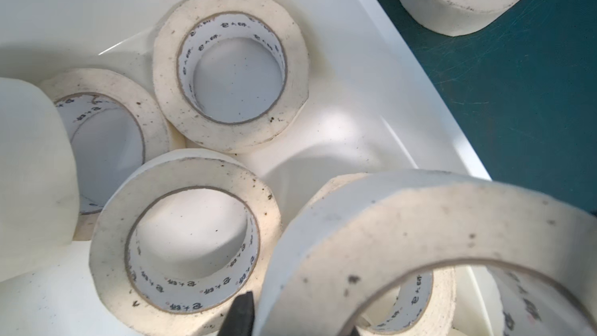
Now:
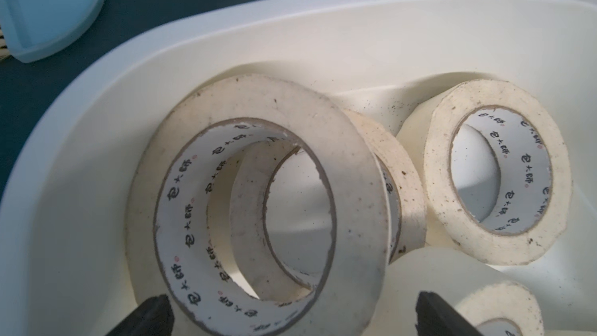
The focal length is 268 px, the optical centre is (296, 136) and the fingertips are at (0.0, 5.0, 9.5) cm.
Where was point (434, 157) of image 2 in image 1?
[164, 80]
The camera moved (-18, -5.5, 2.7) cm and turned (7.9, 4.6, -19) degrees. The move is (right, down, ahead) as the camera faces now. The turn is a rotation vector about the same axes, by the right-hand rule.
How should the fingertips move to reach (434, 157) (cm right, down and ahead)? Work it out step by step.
Same point in image 1: (164, 80)
Lens distortion: small
Without the rotation = (164, 80) rotated by (-7.9, -4.6, 19) degrees = (161, 72)
Disparity in x = 161 − 434 = -273 px
Pixels from centre = 161 − 296 = -135 px
Depth = (focal length × move right − pixels from centre × move ahead) ÷ disparity = (268 × (-18) − (-135) × 2.7) ÷ (-273) = (-4824 − (-364.5)) ÷ (-273) = -4459.5 ÷ (-273) = 16.3 cm
Right of the camera = (x − centre x) × depth ÷ focal length = (434 − 296) × 16.3 ÷ 268 = 8.4 cm
Down from the camera = (y − centre y) × depth ÷ focal length = (157 − 136) × 16.3 ÷ 268 = 1.3 cm
From the fingertips = (right, down, depth) − fingertips = (8.4, 1.3, 16.3) − (0.0, 5.0, 9.5) = (8.4, -3.7, 6.8) cm
Between the fingers? no
